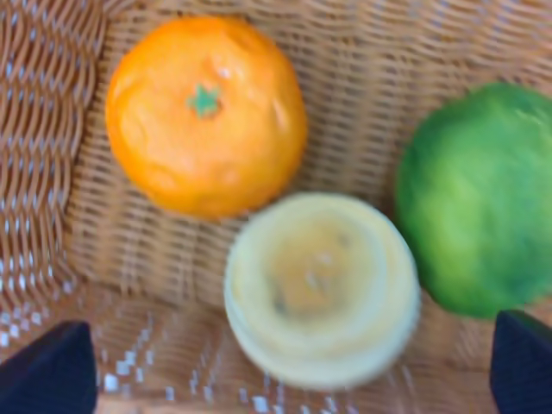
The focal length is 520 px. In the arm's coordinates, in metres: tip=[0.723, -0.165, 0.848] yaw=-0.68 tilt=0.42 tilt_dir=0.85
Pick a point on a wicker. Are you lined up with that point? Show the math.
Wicker: pixel (362, 85)
Where the gripper would land: (283, 301)
Offset right in the image: about 0.037 m
Offset up in the image: about 0.088 m
Image right, in the arm's axes = (cos(yaw), sin(yaw)) = (cos(-0.68), sin(-0.68)) = (0.778, -0.629)
Image up, in the arm's axes = (-sin(yaw), cos(yaw)) = (0.629, 0.778)
Move = offset right * image right + offset up * image up = 0.037 * (0.778, -0.629) + 0.088 * (0.629, 0.778) = (0.084, 0.045) m
Target = tip + move = (0.723, -0.165) + (0.084, 0.045) = (0.807, -0.120) m
Length of the move = sqrt(0.084^2 + 0.045^2) = 0.095 m
Lined up (within 0.02 m)? 0.095 >= 0.02, so no
